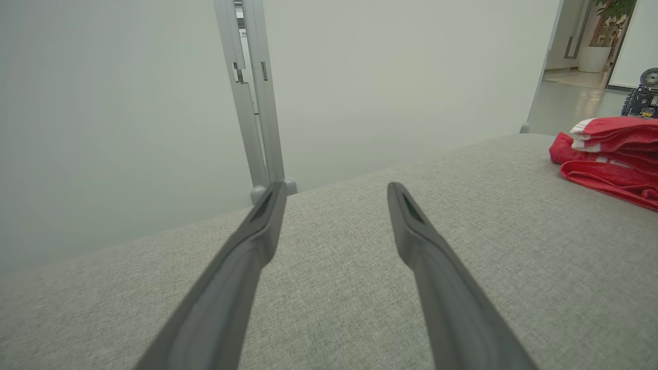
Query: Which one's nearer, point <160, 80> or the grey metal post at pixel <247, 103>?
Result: Point <160, 80>
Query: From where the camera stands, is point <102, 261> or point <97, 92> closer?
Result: Point <102, 261>
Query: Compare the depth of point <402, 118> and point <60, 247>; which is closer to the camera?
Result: Point <60, 247>
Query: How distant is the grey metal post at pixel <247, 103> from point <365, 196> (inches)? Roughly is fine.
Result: 13 in
